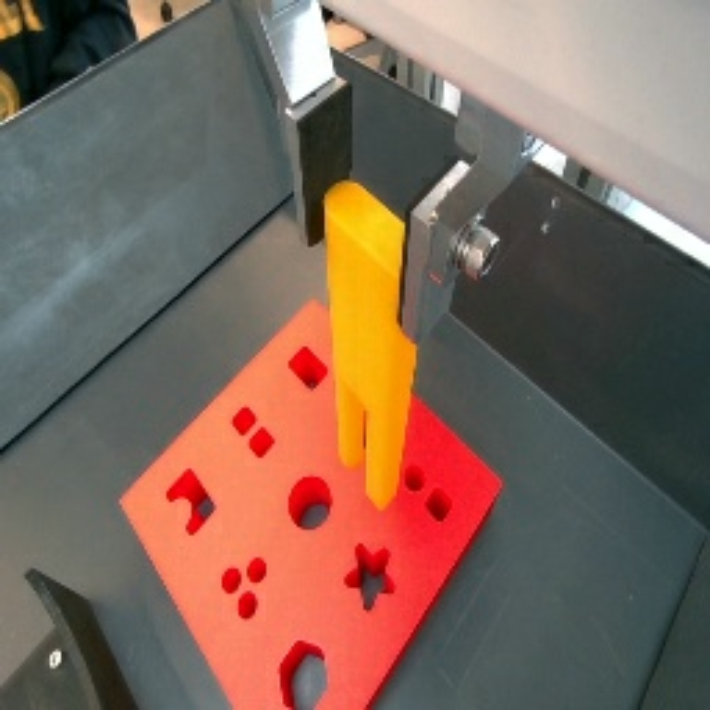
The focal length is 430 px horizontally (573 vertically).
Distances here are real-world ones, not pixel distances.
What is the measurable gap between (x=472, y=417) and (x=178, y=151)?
420 millimetres

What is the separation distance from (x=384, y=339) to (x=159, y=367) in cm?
39.1

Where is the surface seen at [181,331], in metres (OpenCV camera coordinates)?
(-0.193, -0.020, 0.503)

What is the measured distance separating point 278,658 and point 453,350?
284mm

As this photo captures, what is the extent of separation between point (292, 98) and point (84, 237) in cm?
44.7

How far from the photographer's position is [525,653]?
33.8 cm

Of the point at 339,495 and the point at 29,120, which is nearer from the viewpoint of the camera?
the point at 339,495

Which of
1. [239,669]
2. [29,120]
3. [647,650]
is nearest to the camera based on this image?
[239,669]

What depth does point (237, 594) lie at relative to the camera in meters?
0.32

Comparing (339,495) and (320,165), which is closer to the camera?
(320,165)

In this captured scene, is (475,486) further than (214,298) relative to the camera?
No

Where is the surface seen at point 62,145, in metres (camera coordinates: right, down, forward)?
(-0.317, -0.175, 0.477)

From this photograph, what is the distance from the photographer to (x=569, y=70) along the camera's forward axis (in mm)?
64

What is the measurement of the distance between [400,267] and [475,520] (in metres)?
0.25

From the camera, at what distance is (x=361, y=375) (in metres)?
0.19

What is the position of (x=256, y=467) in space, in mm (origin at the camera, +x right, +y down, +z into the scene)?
(-77, 72, 370)

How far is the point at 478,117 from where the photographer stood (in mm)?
104

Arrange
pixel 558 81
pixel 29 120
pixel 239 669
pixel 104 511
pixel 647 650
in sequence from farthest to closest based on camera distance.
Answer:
pixel 29 120, pixel 104 511, pixel 647 650, pixel 239 669, pixel 558 81

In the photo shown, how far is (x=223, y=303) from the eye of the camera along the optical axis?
518 millimetres

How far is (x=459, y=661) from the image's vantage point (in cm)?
33.9

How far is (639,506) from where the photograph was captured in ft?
1.25

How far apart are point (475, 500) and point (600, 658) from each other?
13.1 centimetres

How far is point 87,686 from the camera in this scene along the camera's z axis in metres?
0.30
